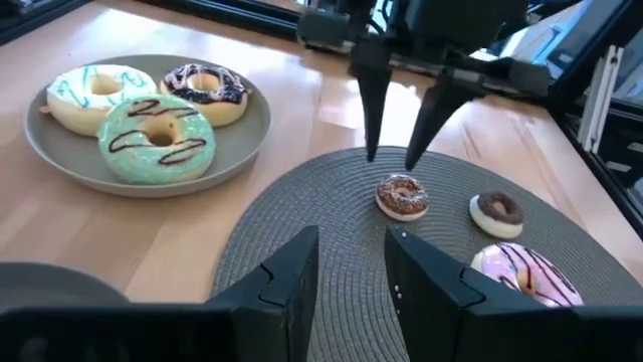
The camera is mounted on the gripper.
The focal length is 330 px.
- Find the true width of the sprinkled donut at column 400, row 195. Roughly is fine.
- about 5 cm
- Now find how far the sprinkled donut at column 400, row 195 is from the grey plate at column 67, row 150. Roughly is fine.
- about 27 cm
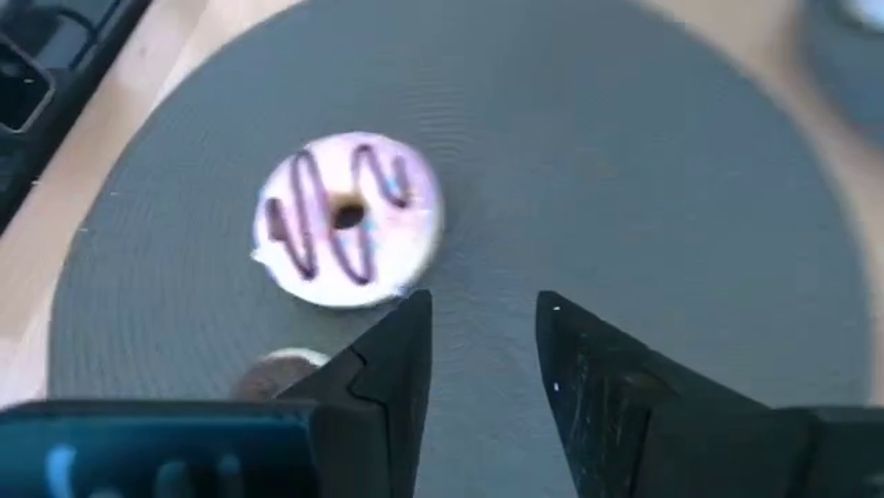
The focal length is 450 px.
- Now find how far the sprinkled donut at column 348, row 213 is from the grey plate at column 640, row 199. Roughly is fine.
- about 14 cm
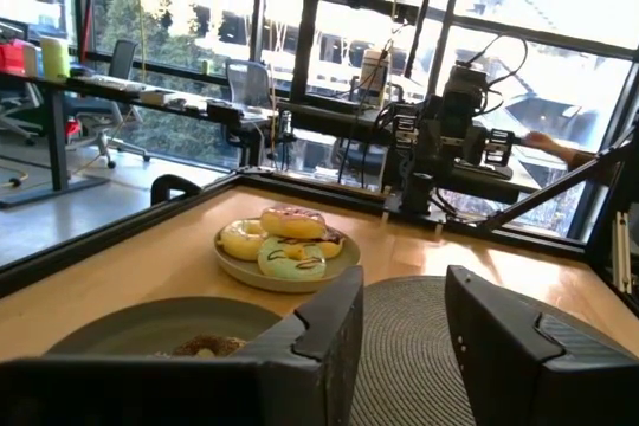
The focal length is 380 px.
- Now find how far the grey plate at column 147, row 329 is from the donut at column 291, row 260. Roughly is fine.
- about 16 cm
